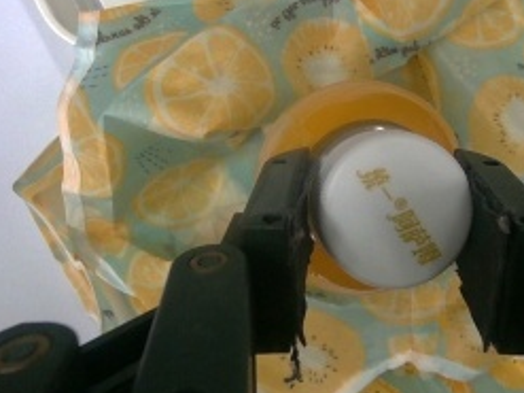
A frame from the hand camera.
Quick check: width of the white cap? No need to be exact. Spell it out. Three centimetres.
